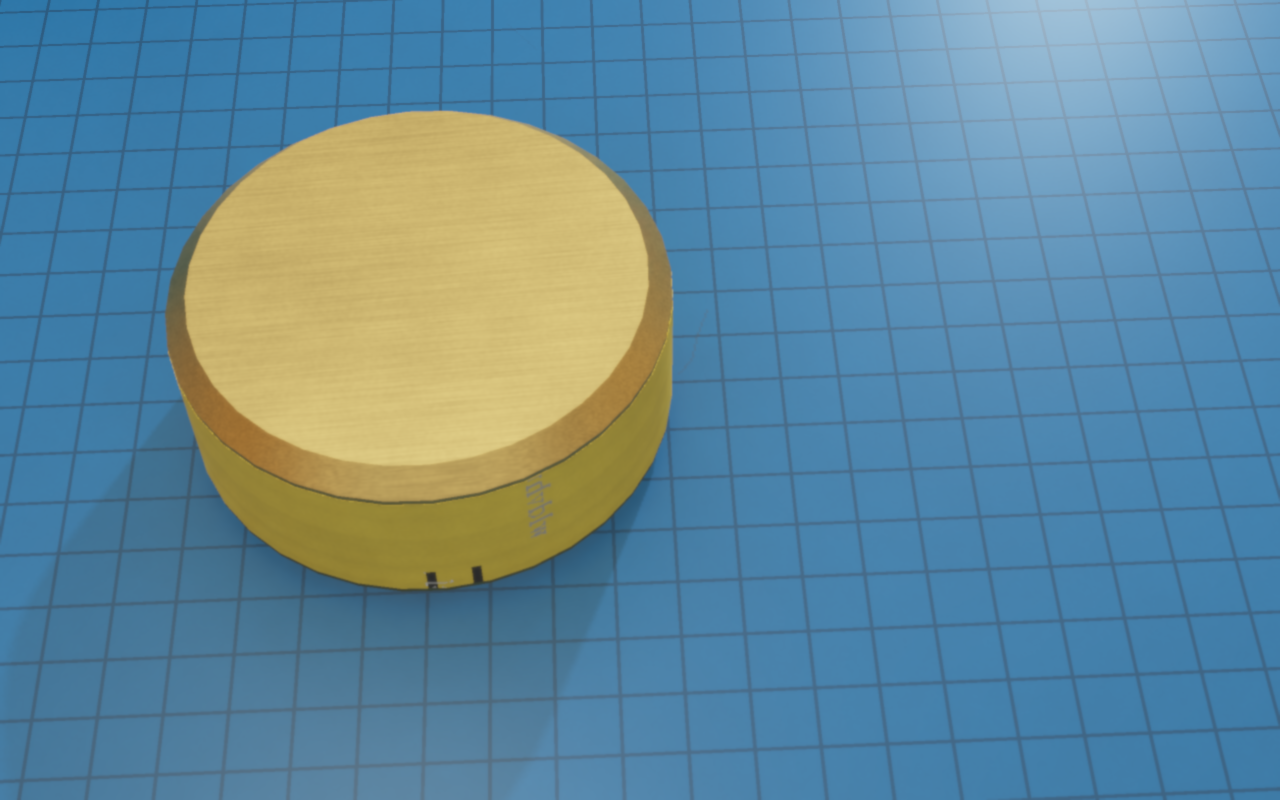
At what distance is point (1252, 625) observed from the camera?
31.9 cm

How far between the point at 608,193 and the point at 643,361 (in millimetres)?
35

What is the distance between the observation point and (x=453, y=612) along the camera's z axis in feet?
1.054

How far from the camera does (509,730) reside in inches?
12.14

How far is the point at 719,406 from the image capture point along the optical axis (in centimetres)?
34.7

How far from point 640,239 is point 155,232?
0.347ft

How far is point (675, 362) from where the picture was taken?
1.157 feet

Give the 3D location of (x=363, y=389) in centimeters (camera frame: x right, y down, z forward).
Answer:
(-4.4, -0.2, 30.5)

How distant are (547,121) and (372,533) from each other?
117mm

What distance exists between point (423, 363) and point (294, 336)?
2.2 centimetres

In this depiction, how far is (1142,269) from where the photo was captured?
36.5cm

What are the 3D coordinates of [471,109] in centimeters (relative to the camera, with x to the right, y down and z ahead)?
(-3.4, -5.9, 39.2)

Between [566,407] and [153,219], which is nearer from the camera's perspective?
[566,407]

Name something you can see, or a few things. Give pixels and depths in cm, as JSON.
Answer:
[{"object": "can", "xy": [425, 348], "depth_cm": 31.0}]

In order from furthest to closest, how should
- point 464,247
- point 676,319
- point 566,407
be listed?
point 676,319, point 464,247, point 566,407

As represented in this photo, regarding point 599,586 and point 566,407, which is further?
point 599,586

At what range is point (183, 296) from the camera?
31.7 centimetres

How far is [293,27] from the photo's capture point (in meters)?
0.407
